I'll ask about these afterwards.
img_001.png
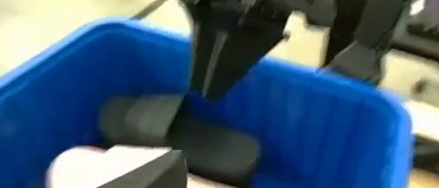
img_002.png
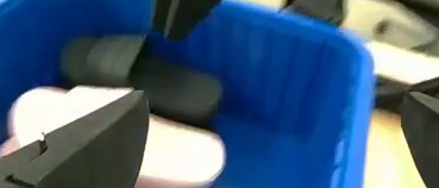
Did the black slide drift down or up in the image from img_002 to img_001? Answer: down
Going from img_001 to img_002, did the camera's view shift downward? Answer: yes
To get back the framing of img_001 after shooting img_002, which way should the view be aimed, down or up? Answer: up
